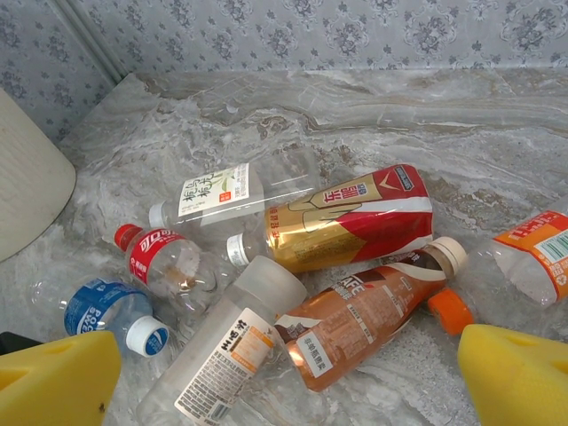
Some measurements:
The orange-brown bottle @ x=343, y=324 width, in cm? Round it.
5 cm
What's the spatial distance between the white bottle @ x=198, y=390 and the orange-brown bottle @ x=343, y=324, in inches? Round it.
5 in
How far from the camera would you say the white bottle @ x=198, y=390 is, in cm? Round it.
25 cm
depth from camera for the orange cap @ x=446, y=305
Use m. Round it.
0.25 m
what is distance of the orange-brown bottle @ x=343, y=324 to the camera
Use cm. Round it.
24 cm
